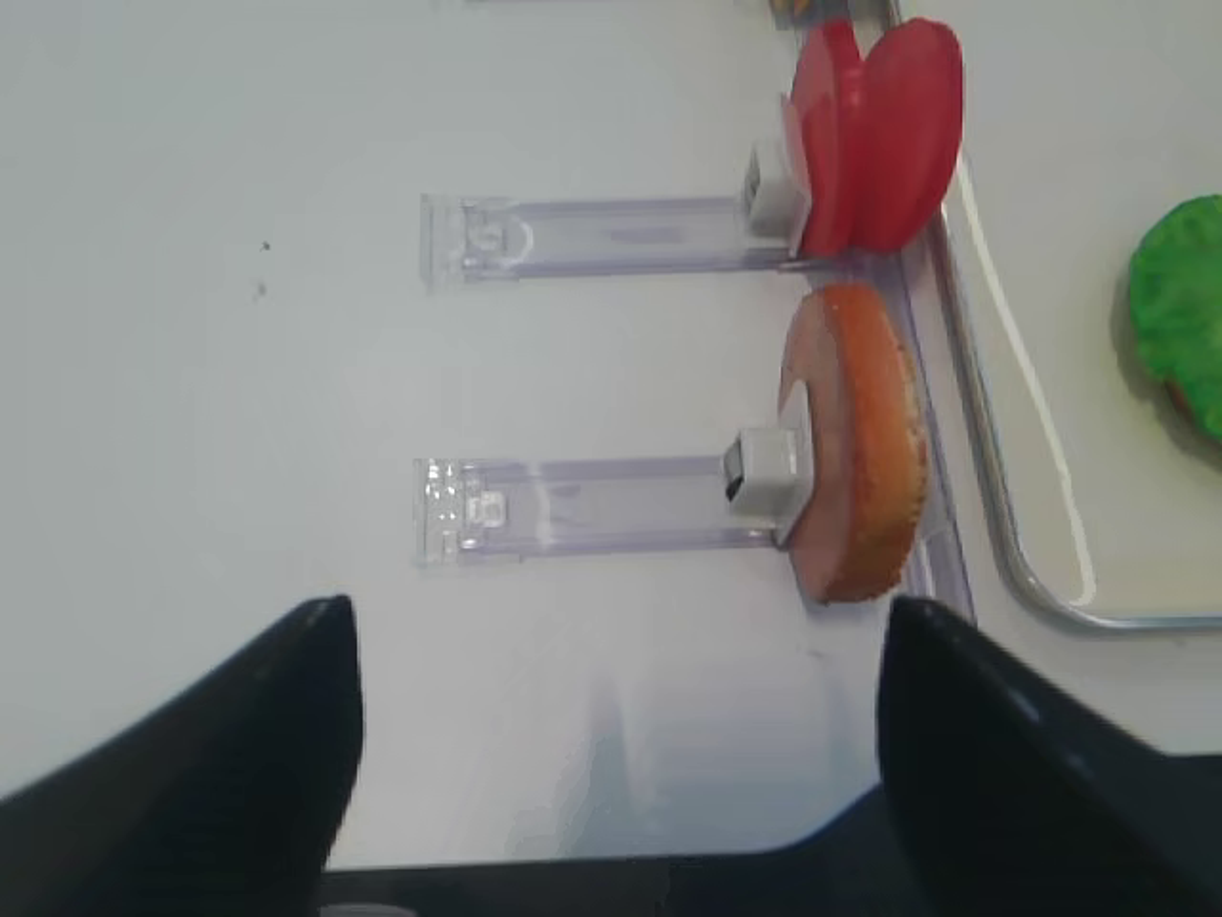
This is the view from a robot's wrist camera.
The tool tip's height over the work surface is 19.0 cm.
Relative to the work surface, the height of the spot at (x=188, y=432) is 0.0 cm.
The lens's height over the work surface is 31.1 cm.
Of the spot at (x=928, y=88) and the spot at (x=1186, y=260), the spot at (x=928, y=88) is higher.
